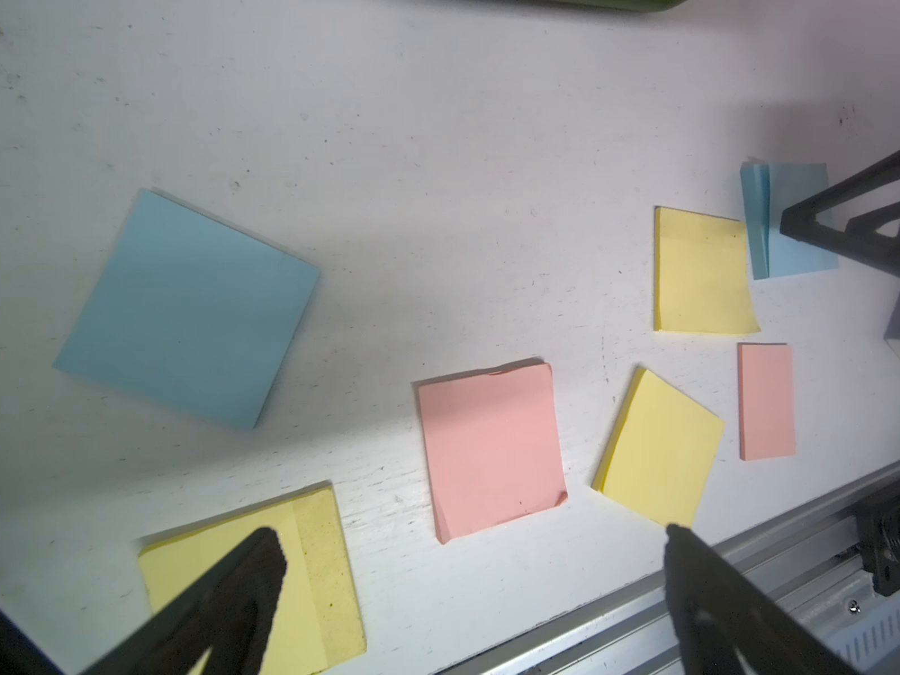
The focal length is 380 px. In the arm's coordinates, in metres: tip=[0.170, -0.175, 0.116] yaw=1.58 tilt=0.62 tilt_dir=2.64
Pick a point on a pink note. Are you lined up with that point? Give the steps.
Pink note: at (485, 415)
Going straight down, the gripper lands at: (413, 448)
Error right in the image ~ 0.037 m
Error up in the image ~ 0.016 m
Image right, in the arm's axes = (cos(yaw), sin(yaw)) = (cos(1.58), sin(1.58)) = (-0.009, 1.000)
Image up, in the arm's axes = (-sin(yaw), cos(yaw)) = (-1.000, -0.009)
Move = error right * image right + error up * image up = 0.037 * (-0.009, 1.000) + 0.016 * (-1.000, -0.009) = (-0.016, 0.037) m
New position = tip + move = (0.170, -0.175) + (-0.016, 0.037) = (0.154, -0.138) m
Distance to move = sqrt((-0.016)**2 + 0.037**2) = 0.040 m
Lined up (within 0.02 m)? 0.040 >= 0.02, so no
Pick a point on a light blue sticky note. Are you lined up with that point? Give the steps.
Light blue sticky note: at (196, 303)
Going straight down, the gripper lands at: (413, 448)
Error right in the image ~ -0.098 m
Error up in the image ~ 0.068 m
Image right, in the arm's axes = (cos(yaw), sin(yaw)) = (cos(1.58), sin(1.58)) = (-0.009, 1.000)
Image up, in the arm's axes = (-sin(yaw), cos(yaw)) = (-1.000, -0.009)
Move = error right * image right + error up * image up = -0.098 * (-0.009, 1.000) + 0.068 * (-1.000, -0.009) = (-0.067, -0.099) m
New position = tip + move = (0.170, -0.175) + (-0.067, -0.099) = (0.103, -0.274) m
Distance to move = sqrt((-0.067)**2 + (-0.099)**2) = 0.120 m
Lined up (within 0.02 m)? 0.120 >= 0.02, so no
